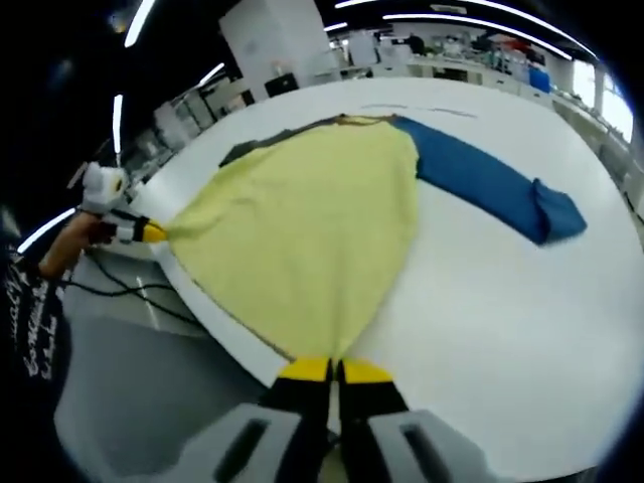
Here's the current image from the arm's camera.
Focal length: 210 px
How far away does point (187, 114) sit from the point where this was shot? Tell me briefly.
The camera sees point (187, 114) at a depth of 343.7 centimeters.
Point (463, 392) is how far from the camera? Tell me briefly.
The estimated depth of point (463, 392) from the camera is 9.7 centimeters.
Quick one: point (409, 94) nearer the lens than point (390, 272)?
Nope
